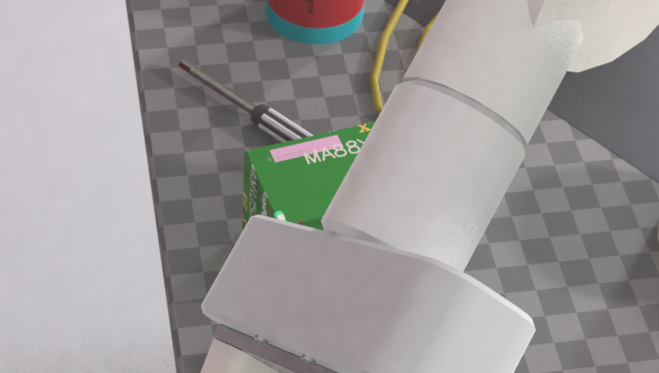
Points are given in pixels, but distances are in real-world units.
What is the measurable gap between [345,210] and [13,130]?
4.660 feet

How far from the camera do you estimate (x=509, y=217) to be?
967 millimetres

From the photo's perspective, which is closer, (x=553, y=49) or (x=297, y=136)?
(x=553, y=49)

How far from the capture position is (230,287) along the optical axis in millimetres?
536

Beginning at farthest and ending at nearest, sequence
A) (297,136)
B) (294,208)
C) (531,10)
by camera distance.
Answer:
(297,136) > (294,208) > (531,10)

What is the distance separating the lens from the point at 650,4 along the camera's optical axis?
525mm

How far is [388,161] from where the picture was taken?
0.496m

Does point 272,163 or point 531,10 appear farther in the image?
point 272,163

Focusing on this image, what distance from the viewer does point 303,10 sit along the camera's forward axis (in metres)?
1.039

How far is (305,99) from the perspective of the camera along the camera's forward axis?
102.5 centimetres

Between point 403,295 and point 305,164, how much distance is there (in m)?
0.444

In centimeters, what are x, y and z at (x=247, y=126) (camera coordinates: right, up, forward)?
(-5.3, 3.9, 100.6)

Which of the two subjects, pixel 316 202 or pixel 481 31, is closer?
pixel 481 31

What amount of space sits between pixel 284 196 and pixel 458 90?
38.1 centimetres

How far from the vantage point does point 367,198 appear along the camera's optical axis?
1.621ft

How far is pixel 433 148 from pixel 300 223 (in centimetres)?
37.2

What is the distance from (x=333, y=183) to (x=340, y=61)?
0.190 metres

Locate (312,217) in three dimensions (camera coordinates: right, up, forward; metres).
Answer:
(-0.010, -0.017, 0.862)

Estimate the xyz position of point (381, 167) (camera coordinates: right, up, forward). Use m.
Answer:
(0.017, 0.006, 0.497)

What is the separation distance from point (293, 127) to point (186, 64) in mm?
92

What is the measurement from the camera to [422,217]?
0.489 m

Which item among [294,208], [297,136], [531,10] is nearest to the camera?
[531,10]

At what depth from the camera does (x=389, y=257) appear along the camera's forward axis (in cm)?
46.5
